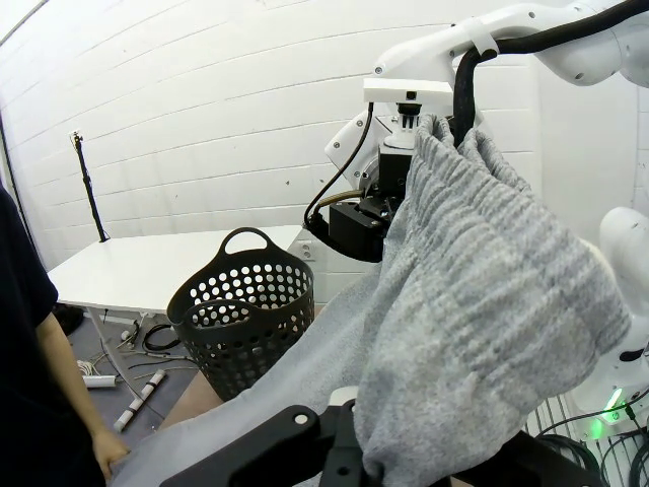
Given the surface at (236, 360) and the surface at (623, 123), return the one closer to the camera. surface at (236, 360)
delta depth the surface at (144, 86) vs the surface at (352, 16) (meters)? 0.32
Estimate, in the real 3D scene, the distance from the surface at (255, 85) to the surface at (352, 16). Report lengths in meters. 0.57
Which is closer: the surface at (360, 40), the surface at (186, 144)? surface at (360, 40)
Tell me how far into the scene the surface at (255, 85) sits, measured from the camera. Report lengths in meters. 1.64
